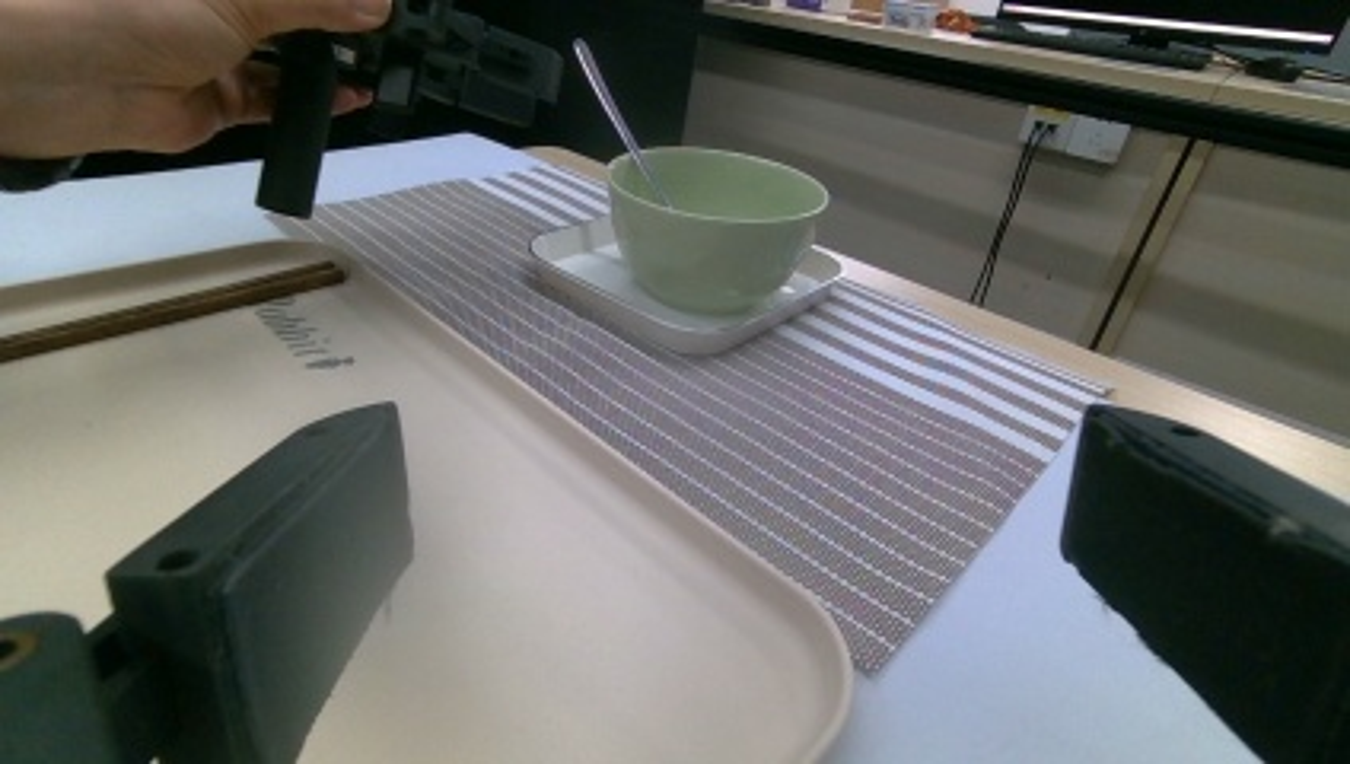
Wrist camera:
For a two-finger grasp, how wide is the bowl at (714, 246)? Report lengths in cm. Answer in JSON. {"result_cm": 10.0}
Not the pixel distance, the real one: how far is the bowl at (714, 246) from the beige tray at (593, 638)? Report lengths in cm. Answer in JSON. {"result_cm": 19.7}
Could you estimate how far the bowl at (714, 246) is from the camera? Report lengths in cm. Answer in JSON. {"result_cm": 33.3}
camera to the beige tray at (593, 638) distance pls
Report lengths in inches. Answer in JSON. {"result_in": 7.9}
